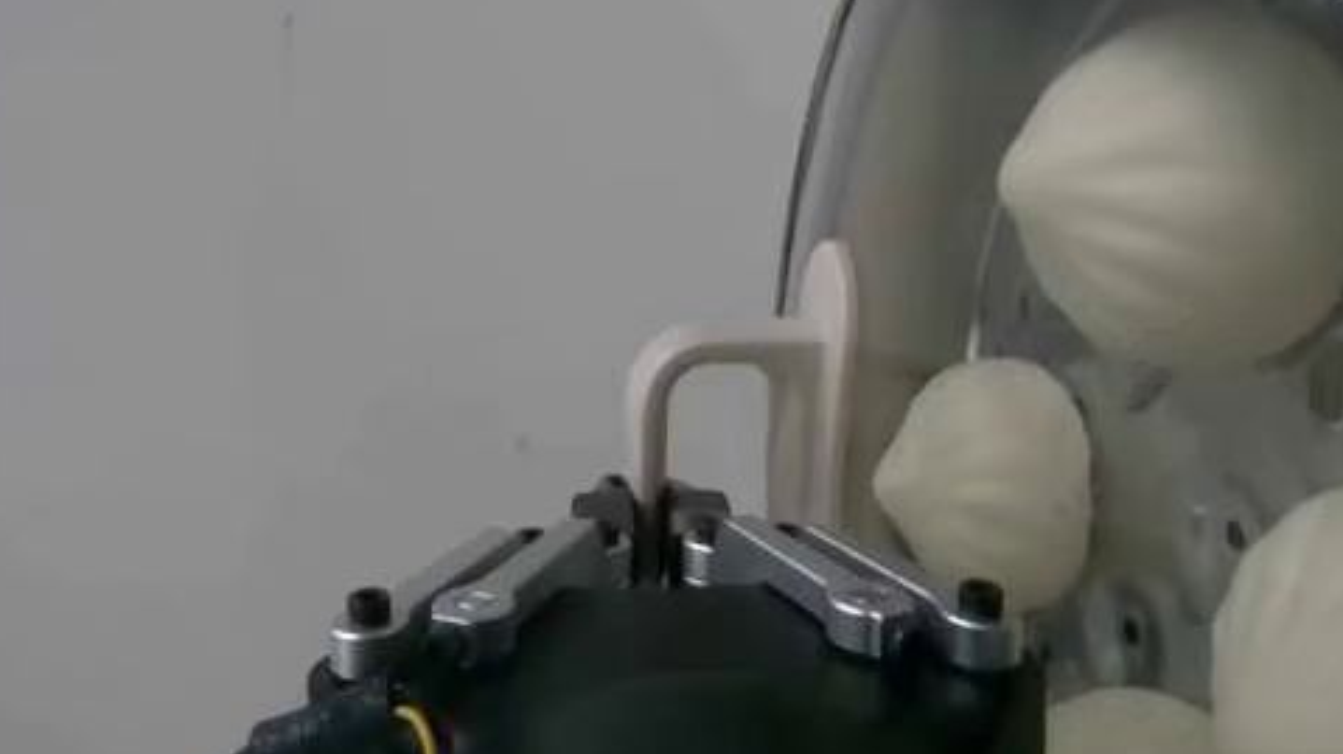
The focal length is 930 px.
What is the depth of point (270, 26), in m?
0.50
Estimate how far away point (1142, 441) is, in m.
0.24
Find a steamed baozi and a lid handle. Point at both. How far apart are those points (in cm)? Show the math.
Steamed baozi: pixel (1192, 155), depth ≈ 17.4 cm
Lid handle: pixel (747, 343), depth ≈ 23.8 cm
Offset across the image ≈ 8.4 cm
Depth offset = 23.8 - 17.4 = 6.4 cm
Distance = √(offset across the image² + depth offset²) = √(8.4² + 6.4²) = 10.6 cm
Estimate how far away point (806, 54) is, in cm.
51.1
